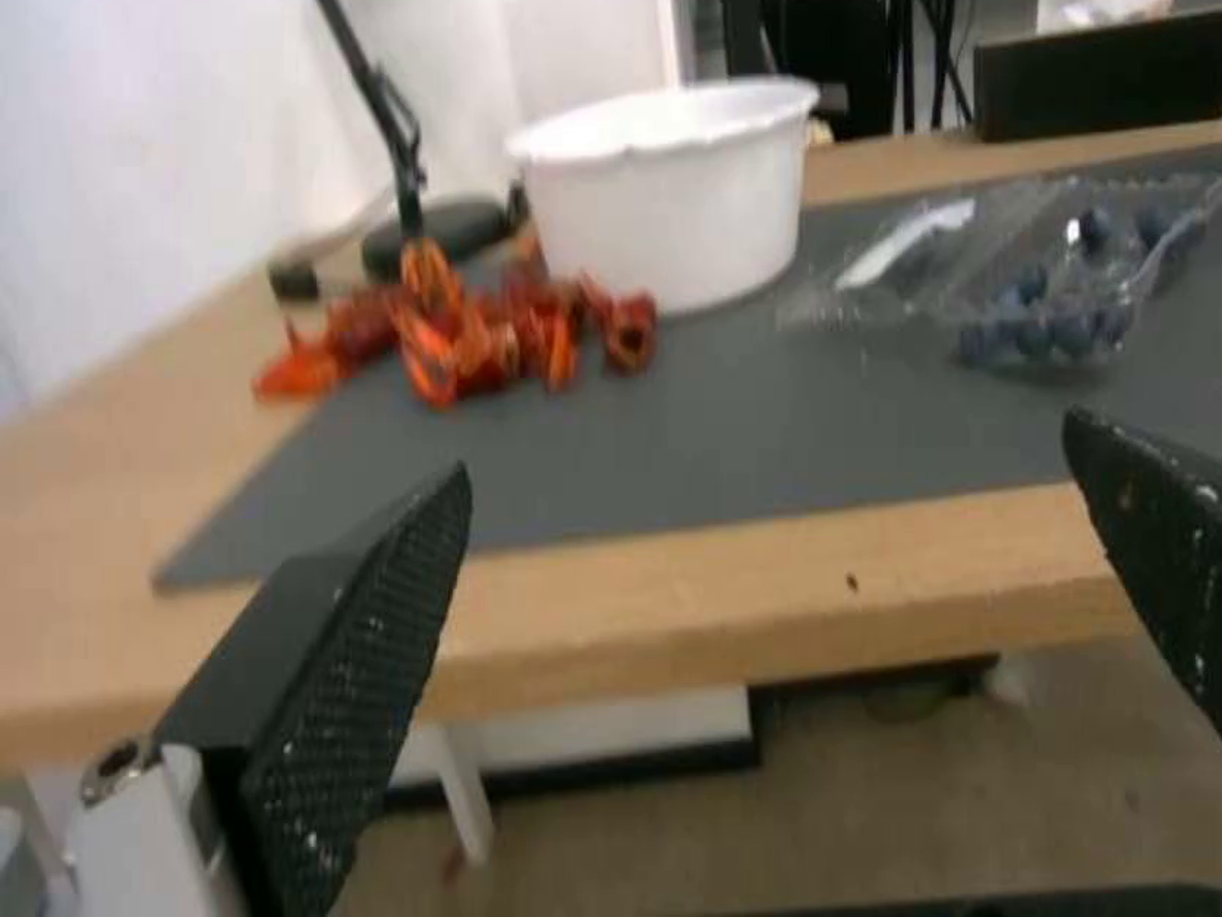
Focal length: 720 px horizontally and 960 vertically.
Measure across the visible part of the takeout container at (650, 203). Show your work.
True span ≈ 18.1 cm
Edge pixels: (536, 218), (800, 184)
Span in pixels = √((800 − 536)² + (218 − 184)²) = 266 px
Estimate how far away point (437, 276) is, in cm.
59.9
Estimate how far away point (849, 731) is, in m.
1.206
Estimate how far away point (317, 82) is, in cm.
83.6
